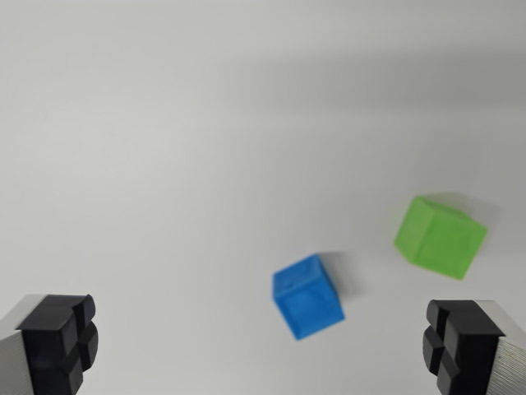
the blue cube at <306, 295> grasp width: 6 cm
